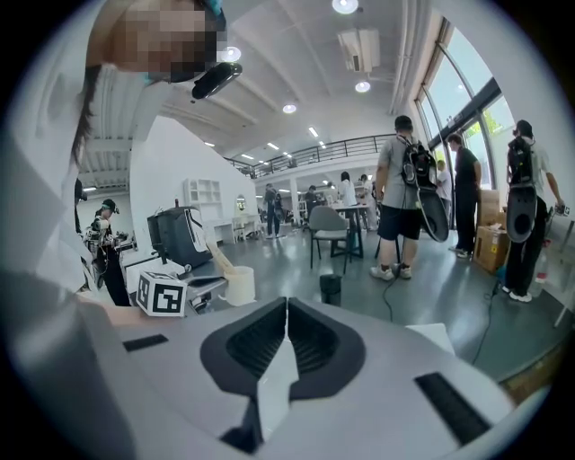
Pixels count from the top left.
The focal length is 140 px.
farther of the tube near (x=236, y=280) and point (x=353, y=139): Point (x=353, y=139).
point (x=170, y=229) camera depth: 1.70 m.
depth of point (x=219, y=284): 0.30 m.
